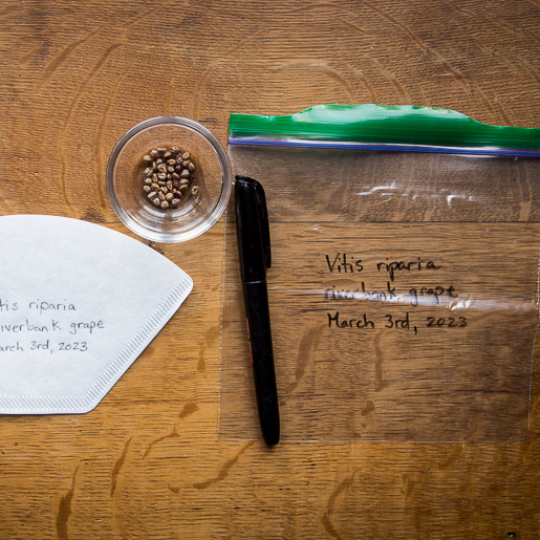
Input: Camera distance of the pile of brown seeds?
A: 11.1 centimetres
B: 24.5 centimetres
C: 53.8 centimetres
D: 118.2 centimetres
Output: B: 24.5 centimetres
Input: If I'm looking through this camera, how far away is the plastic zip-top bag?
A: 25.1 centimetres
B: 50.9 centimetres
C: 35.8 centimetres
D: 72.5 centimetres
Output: A: 25.1 centimetres
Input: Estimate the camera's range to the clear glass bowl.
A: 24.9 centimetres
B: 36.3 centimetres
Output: A: 24.9 centimetres
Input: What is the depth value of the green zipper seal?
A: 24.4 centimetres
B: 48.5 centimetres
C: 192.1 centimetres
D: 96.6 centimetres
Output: A: 24.4 centimetres
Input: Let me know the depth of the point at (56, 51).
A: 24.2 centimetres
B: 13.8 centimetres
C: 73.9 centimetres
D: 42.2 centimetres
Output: A: 24.2 centimetres
